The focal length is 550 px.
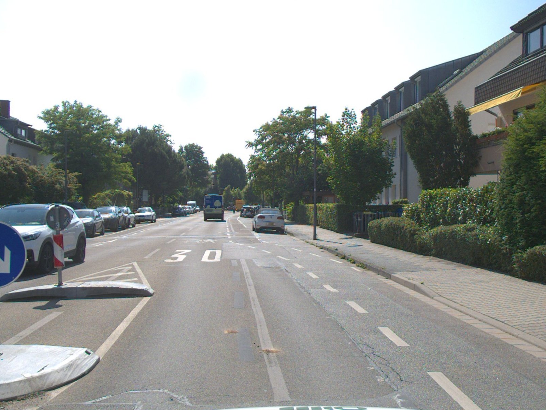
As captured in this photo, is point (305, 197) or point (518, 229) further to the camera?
point (305, 197)

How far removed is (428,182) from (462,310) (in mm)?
15152

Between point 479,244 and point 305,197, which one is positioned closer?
point 479,244

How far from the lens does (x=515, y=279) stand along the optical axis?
1119 cm

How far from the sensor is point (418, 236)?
17135mm

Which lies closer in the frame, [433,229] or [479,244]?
[479,244]

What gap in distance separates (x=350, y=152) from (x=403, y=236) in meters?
12.8

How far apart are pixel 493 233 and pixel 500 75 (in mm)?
13067

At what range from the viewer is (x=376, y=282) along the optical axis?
1214 centimetres

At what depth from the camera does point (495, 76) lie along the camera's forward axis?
79.0ft

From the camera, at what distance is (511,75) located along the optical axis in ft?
68.7

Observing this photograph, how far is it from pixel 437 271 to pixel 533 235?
2577 mm

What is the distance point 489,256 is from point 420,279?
2187 millimetres

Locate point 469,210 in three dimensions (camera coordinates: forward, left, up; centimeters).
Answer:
(1515, -548, -15)

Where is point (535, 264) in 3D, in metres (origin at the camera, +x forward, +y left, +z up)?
(10.54, -5.11, -1.11)

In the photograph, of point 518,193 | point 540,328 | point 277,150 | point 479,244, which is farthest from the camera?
point 277,150

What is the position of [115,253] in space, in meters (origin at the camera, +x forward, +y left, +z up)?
(19.76, 5.58, -1.63)

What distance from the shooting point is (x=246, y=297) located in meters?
9.82

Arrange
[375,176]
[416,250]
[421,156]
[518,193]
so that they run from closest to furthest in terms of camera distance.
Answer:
[518,193], [416,250], [421,156], [375,176]

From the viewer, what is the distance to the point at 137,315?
8240 millimetres

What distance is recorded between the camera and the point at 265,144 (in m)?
50.4

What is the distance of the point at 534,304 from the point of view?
8.69 m

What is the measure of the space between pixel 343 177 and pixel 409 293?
19800 millimetres
